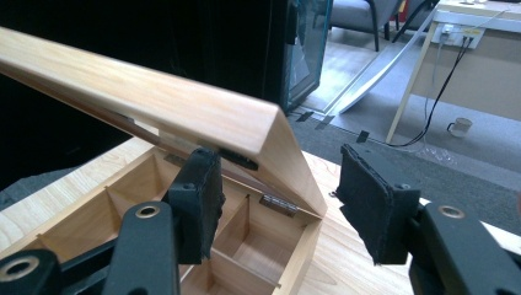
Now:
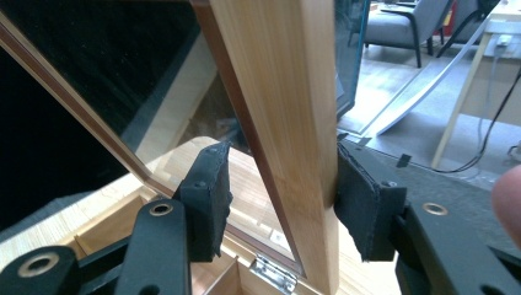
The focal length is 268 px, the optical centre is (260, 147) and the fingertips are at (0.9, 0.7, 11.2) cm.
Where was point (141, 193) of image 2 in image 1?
[155, 152]
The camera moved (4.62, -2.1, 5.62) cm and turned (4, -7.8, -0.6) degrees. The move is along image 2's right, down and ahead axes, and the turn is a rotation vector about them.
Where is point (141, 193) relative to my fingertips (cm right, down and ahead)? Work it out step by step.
Match in image 1: (155, 152)
Lens distortion: small
With the camera's turn undone = (155, 152) rotated by (-4, 7.8, 0.6) degrees = (195, 169)
Parallax in x = 195 - 141 = 54 px
Pixels from centre = 195 - 260 = -65 px
Depth = (focal length × move right - pixels from centre × move ahead) / parallax = (268 × 4.62 - (-65) × 5.62) / 54 = (1238.16 - (-365.3)) / 54 = 1603.46 / 54 = 29.7 cm
Right of the camera = (x - centre x) × depth / focal length = (141 - 260) × 29.7 / 268 = -13.2 cm
Down from the camera = (y - centre y) × depth / focal length = (193 - 147) × 29.7 / 268 = 5.1 cm
Offset = (right, down, depth) - fingertips = (-13.2, 5.1, 29.7) - (0.9, 0.7, 11.2) = (-14.1, 4.4, 18.5) cm
Between the fingers? no
